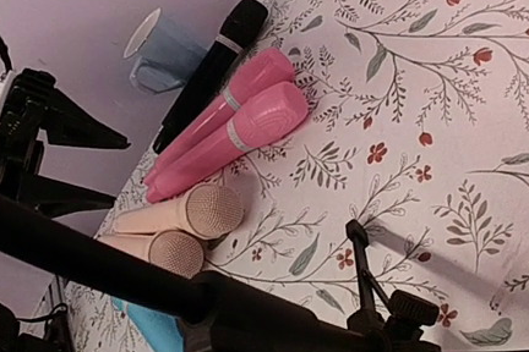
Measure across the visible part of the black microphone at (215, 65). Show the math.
Actual size ≈ 23.2 cm
Edge pixels: (157, 153), (258, 3)
Size in the image = √((258 - 157)² + (153 - 3)²) = 181 px
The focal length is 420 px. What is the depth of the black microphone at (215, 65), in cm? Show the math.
Depth = focal length · actual size / size in the image = 420 · 23.2 / 181 = 53.8 cm
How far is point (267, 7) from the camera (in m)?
0.542
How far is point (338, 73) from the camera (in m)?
0.361
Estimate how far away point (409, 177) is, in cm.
25.5
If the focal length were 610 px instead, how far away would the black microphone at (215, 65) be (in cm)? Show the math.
Depth = focal length · actual size / size in the image = 610 · 23.2 / 181 = 78.2 cm
